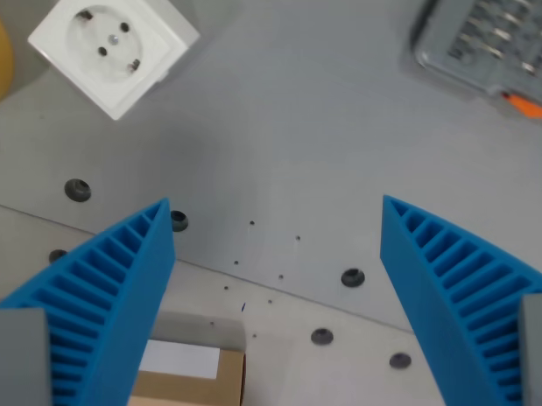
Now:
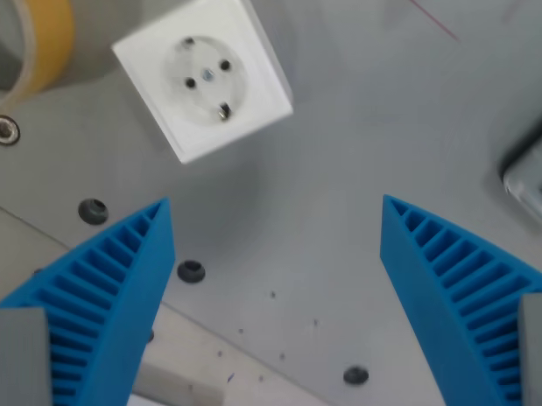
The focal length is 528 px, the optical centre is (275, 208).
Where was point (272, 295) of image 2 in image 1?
[251, 223]
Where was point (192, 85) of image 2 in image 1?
[104, 52]
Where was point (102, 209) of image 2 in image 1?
[87, 188]
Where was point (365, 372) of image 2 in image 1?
[361, 273]
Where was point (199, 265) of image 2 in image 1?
[182, 215]
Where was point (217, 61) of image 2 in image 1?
[118, 26]
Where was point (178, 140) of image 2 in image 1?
[104, 101]
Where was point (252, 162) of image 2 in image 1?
[190, 108]
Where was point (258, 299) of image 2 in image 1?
[241, 230]
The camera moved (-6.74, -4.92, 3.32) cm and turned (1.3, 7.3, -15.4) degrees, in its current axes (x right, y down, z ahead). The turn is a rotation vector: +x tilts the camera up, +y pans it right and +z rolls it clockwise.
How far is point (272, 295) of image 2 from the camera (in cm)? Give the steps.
Match in image 1: (251, 223)
Lens distortion: small
Without the rotation = (251, 223) rotated by (-1.3, -7.3, 15.4) degrees = (179, 219)
Disparity in x = 179 − 272 = -93 px
Pixels from centre = 179 − 275 = -96 px
Depth = (focal length × move right − pixels from centre × move ahead) ÷ disparity = (528 × (-6.74) − (-96) × 3.32) ÷ (-93) = (-3558.72 − (-318.72)) ÷ (-93) = -3240 ÷ (-93) = 34.8 cm
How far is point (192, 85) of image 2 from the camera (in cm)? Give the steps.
Match in image 1: (104, 52)
Lens distortion: small
Without the rotation = (104, 52) rotated by (-1.3, -7.3, 15.4) degrees = (78, 8)
Disparity in x = 78 − 192 = -114 px
Pixels from centre = 78 − 275 = -197 px
Depth = (focal length × move right − pixels from centre × move ahead) ÷ disparity = (528 × (-6.74) − (-197) × 3.32) ÷ (-114) = (-3558.72 − (-654.04)) ÷ (-114) = -2904.68 ÷ (-114) = 25.5 cm
